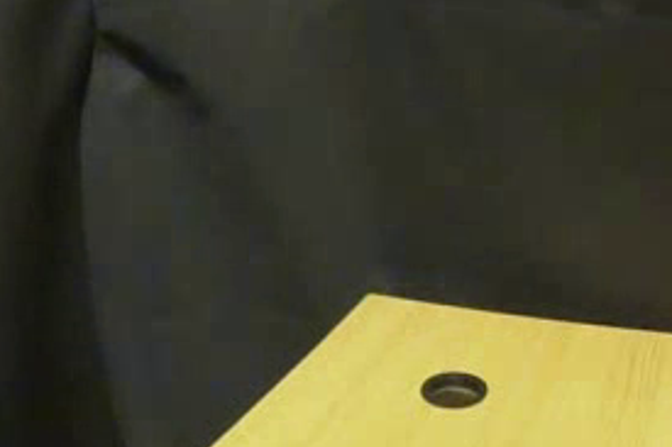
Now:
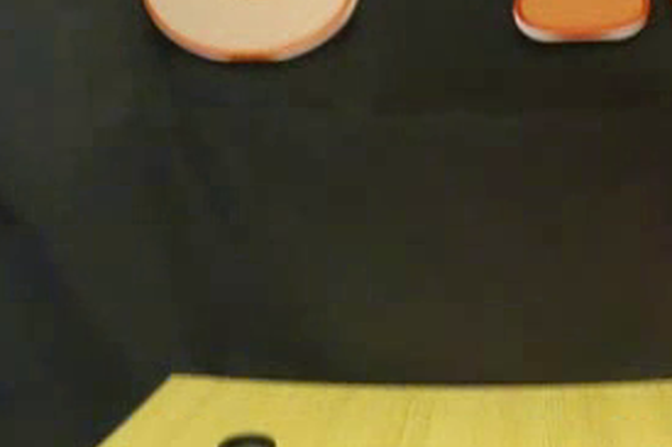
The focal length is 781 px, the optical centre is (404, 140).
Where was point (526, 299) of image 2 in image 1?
out of view
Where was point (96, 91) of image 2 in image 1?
out of view
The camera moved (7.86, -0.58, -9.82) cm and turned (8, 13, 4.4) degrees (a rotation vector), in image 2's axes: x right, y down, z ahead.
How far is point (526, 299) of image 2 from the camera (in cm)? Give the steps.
In image 1: out of view, so can't triangulate
Depth: about 78.1 cm
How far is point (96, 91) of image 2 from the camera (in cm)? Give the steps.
In image 1: out of view, so can't triangulate
Depth: about 87.5 cm
